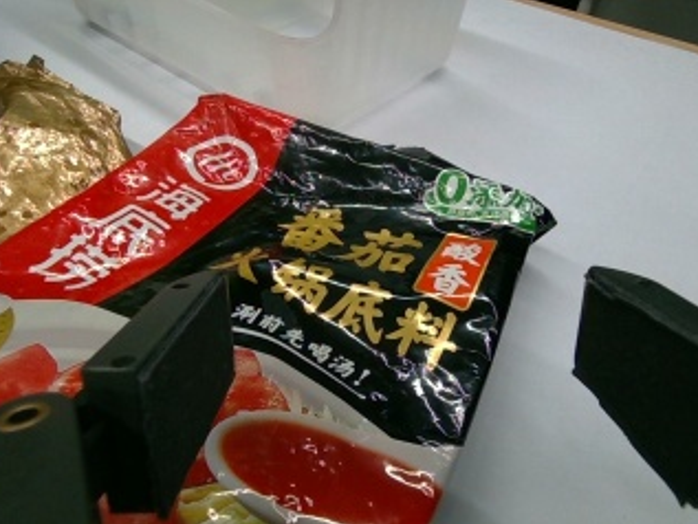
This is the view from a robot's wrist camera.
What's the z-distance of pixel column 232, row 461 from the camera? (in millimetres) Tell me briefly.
96 millimetres or so.
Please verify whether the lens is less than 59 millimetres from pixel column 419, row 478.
No
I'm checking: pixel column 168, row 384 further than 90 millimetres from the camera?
No
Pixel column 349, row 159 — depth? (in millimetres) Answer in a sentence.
I'd say 177 millimetres.
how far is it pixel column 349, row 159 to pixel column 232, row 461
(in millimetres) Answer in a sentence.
I get 115 millimetres.
